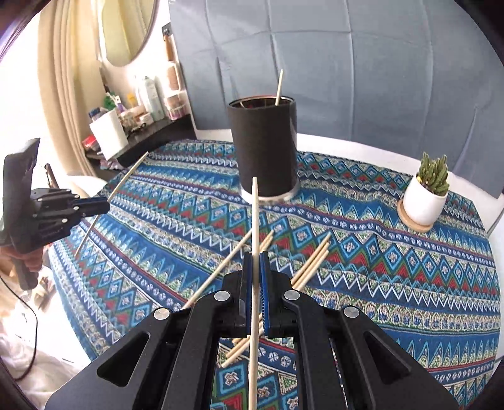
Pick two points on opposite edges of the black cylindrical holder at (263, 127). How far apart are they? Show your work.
Actual size ~ 9.5 cm
Opposite edges: (235, 151), (296, 147)
Apparent size = sqrt((296 - 235)**2 + (151 - 147)**2) = 61 px
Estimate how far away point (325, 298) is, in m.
0.198
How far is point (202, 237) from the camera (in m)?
0.296
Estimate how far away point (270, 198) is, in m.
0.329
